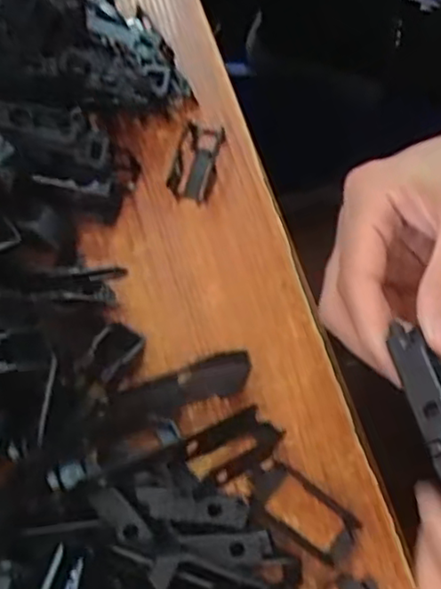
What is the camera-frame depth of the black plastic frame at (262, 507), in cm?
27.4
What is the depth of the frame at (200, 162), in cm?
31.9
